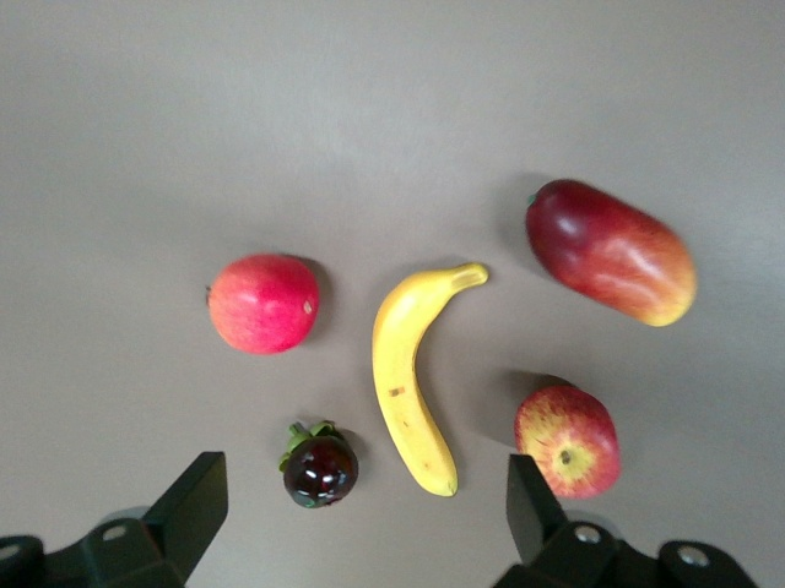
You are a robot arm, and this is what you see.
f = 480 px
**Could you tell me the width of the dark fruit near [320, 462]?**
To fit around the dark fruit near [320, 462], the fingers should spread 2.5 in.

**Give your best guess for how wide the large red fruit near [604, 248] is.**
The width across the large red fruit near [604, 248] works out to 2.4 in.

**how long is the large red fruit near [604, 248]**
The longest side of the large red fruit near [604, 248] is approximately 4.6 in.

